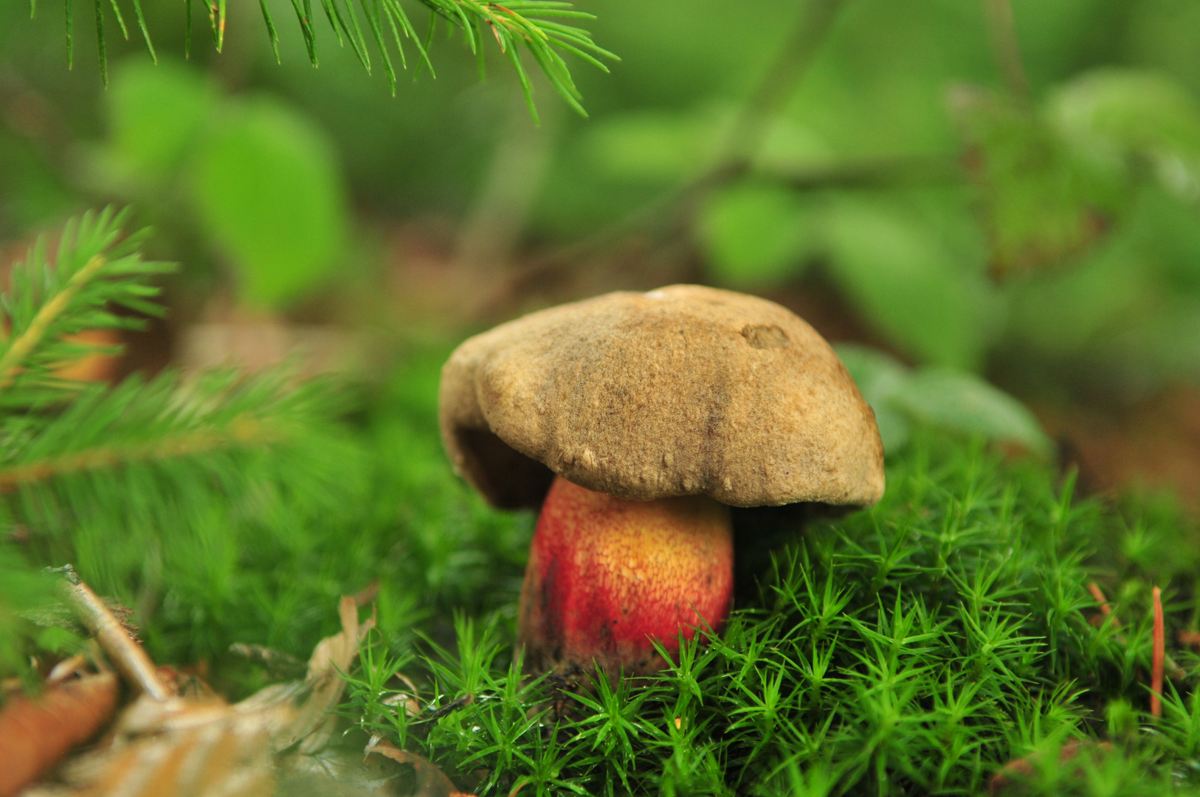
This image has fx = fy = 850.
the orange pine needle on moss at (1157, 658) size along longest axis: 0.019 m
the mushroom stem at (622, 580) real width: 0.035 m
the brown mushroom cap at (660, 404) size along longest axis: 0.062 m
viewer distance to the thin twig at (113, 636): 0.112 m
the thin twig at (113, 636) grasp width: 0.004 m
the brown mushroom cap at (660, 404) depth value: 0.118 m
